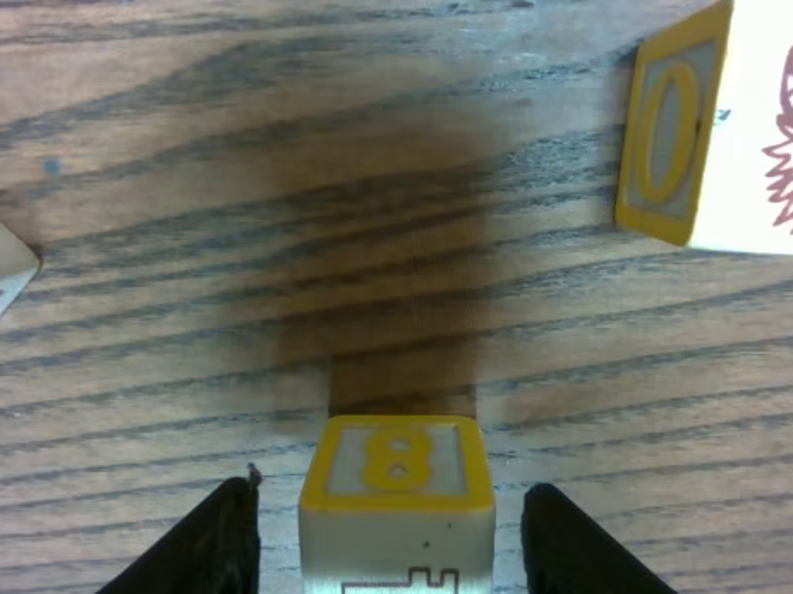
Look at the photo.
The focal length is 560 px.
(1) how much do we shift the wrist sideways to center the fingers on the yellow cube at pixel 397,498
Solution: left by 0.1 centimetres
